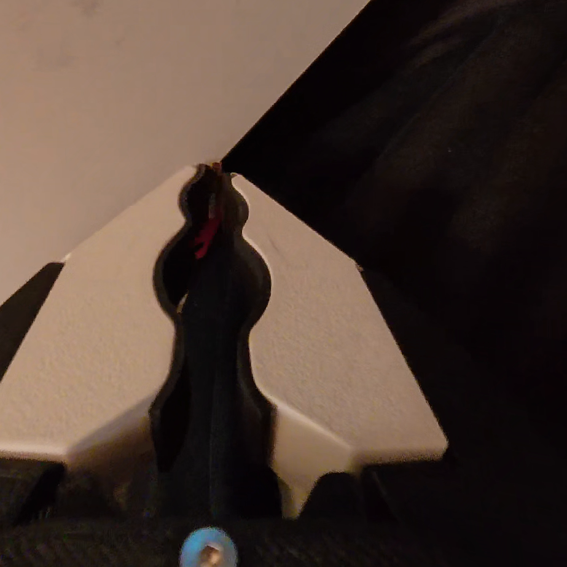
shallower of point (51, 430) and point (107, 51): Point (51, 430).
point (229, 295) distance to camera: 0.150 m.
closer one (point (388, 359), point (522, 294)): Point (388, 359).
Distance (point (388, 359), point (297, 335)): 0.014 m.
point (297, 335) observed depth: 0.084 m.
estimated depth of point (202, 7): 0.143 m.
